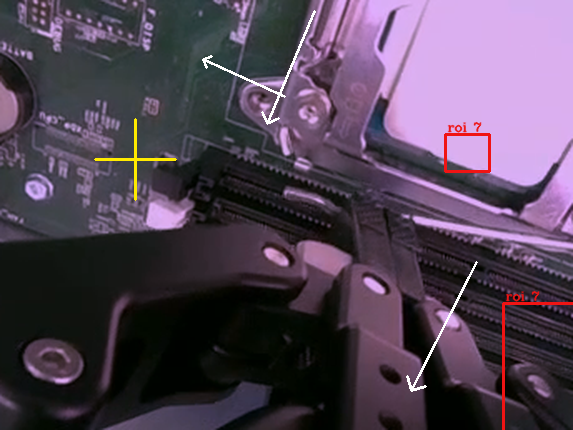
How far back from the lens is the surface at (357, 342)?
9.4 cm

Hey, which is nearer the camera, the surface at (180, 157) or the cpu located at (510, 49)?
the cpu located at (510, 49)

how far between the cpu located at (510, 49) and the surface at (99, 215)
11.6 cm

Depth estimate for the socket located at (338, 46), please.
14.4 cm

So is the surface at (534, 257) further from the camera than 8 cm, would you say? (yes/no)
yes

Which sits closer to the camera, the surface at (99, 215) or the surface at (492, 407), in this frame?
the surface at (492, 407)

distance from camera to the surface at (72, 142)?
17.7 cm

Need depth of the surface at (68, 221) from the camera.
19.1 cm

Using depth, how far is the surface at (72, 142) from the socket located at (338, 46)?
7.7 cm

